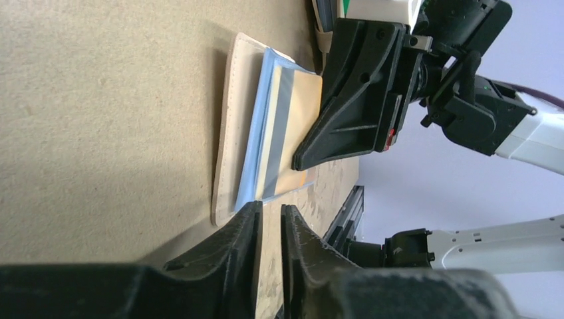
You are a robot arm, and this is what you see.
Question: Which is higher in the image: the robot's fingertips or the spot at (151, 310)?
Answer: In the image, the robot's fingertips appear higher than the spot at (151, 310).

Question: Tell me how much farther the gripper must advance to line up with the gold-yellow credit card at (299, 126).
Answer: Looks like 7.1cm.

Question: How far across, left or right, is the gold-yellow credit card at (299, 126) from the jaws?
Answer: 1.7cm right to line up with the gold-yellow credit card at (299, 126).

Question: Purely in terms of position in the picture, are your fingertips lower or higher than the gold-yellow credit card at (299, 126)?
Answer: In the picture, the fingertips appear lower than the gold-yellow credit card at (299, 126).

